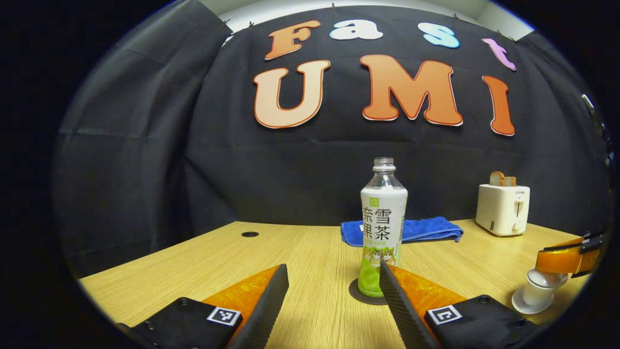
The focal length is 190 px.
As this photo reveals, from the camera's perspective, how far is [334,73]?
629 millimetres

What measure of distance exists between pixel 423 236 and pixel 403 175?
25.1 centimetres

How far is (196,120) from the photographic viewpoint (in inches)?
29.34

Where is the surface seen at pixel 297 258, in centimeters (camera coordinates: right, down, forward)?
(-3.2, 20.5, 37.3)

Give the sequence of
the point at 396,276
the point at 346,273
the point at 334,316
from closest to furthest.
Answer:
the point at 396,276 → the point at 334,316 → the point at 346,273

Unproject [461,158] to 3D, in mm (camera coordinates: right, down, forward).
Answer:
(554, -80, 532)

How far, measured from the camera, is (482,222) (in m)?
0.418

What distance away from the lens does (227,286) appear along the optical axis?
0.245 m

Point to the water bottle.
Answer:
(383, 225)

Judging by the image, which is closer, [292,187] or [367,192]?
[367,192]

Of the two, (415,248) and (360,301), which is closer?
(360,301)

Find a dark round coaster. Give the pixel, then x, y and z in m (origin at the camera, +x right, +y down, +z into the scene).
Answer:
[360,296], at (0.068, 0.201, 0.213)

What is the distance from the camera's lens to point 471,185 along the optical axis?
51.8 cm

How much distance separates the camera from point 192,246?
40.4 centimetres

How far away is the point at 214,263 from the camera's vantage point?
327 millimetres

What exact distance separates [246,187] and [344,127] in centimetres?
42.4

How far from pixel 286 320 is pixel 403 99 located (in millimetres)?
751

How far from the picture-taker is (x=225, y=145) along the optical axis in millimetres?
698

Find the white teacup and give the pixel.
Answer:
(535, 293)

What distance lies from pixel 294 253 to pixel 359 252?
0.503 ft
